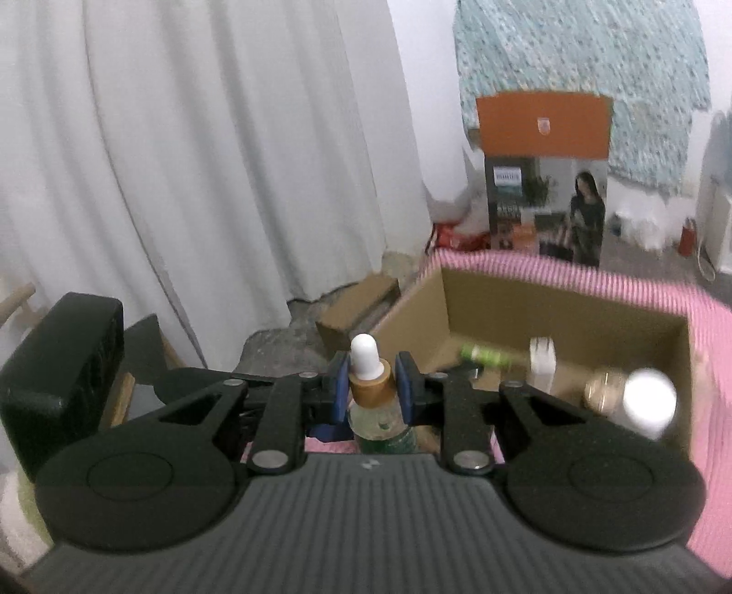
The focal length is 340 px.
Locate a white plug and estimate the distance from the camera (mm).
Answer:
(541, 361), 331 mm

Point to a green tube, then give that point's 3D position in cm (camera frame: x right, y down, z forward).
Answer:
[484, 355], at (14.0, 9.3, 40.2)

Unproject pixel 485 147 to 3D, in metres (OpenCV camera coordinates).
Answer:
(0.382, -0.451, 1.052)

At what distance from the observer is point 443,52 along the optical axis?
141.9 cm

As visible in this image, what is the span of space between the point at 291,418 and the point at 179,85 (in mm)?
1163

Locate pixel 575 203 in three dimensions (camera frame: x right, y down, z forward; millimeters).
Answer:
(691, -264, 998)

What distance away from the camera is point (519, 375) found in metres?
0.377

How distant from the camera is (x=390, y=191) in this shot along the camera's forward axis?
155.3cm

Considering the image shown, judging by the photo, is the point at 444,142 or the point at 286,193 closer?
the point at 286,193

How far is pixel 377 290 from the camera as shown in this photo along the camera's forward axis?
1.140m

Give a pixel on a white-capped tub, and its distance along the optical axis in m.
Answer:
(649, 405), 0.188 m

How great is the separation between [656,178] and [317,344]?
1736 millimetres

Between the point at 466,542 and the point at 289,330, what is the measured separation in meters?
1.338

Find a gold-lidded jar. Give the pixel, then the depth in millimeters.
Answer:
[601, 389], 284 millimeters

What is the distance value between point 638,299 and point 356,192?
3.900 feet

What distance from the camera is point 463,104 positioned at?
1.636 metres

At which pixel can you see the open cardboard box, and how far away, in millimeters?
(461, 311), 436 millimeters

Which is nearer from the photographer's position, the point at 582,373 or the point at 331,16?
the point at 582,373

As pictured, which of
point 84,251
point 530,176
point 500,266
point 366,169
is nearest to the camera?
point 500,266

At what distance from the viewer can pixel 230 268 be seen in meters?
1.148

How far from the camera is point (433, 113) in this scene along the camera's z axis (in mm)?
1429

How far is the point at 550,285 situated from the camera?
0.340 metres
